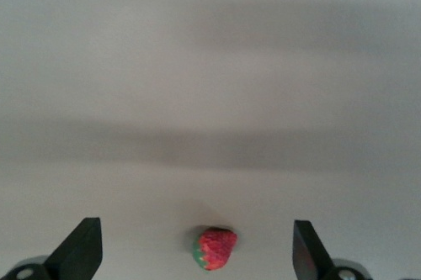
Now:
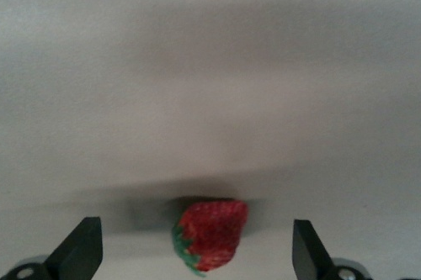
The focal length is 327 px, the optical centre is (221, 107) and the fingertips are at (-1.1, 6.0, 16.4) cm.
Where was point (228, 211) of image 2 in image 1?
[226, 238]
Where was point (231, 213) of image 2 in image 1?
[228, 240]
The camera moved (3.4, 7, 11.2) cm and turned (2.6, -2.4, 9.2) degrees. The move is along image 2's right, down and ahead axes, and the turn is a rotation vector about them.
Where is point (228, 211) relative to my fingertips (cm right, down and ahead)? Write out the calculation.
In image 1: (226, 238)
Lens distortion: small
Corrected for the turn = (226, 238) rotated by (-2.6, 2.4, -9.2) degrees = (262, 252)
Parallax in y = 252 - 211 = 41 px
Pixels from centre = 252 - 107 = 145 px
Depth = (focal length * move down - pixels from centre * move ahead) / parallax = (327 * 7 - 145 * 11.2) / 41 = (2289 - 1624) / 41 = 665 / 41 = 16.2 cm
Right of the camera = (x - centre x) * depth / focal length = (228 - 221) * 16.2 / 327 = 0.3 cm
Down from the camera = (y - centre y) * depth / focal length = (211 - 107) * 16.2 / 327 = 5.2 cm
Offset = (right, down, depth) - fingertips = (0.3, 5.2, 16.2) - (-1.1, 6.0, 16.4) = (1.4, -0.8, -0.2) cm
Would closing now pinch that exact spot? yes
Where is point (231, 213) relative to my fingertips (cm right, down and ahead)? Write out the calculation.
In image 1: (228, 240)
Lens distortion: small
Corrected for the turn = (228, 240) rotated by (-2.6, 2.4, -9.2) degrees = (265, 254)
Parallax in y = 254 - 213 = 41 px
Pixels from centre = 254 - 107 = 147 px
Depth = (focal length * move down - pixels from centre * move ahead) / parallax = (327 * 7 - 147 * 11.2) / 41 = (2289 - 1646.4) / 41 = 642.6 / 41 = 15.7 cm
Right of the camera = (x - centre x) * depth / focal length = (231 - 221) * 15.7 / 327 = 0.5 cm
Down from the camera = (y - centre y) * depth / focal length = (213 - 107) * 15.7 / 327 = 5.1 cm
Offset = (right, down, depth) - fingertips = (0.5, 5.1, 15.7) - (-1.1, 6.0, 16.4) = (1.6, -0.9, -0.7) cm
Would closing now pinch that exact spot? yes
